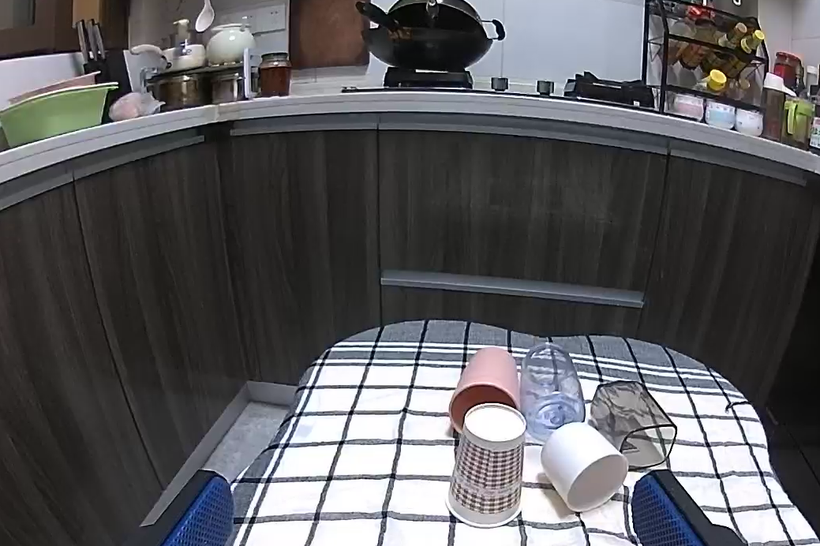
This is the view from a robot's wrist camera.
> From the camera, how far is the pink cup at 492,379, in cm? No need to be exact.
Maybe 49 cm.
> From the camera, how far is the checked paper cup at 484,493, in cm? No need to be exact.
Maybe 39 cm.
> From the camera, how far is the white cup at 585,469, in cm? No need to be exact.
Maybe 39 cm.
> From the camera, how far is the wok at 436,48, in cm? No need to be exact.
Maybe 101 cm.
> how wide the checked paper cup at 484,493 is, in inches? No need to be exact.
Around 2 in, I'd say.
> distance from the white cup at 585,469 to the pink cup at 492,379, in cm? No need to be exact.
Close to 14 cm.
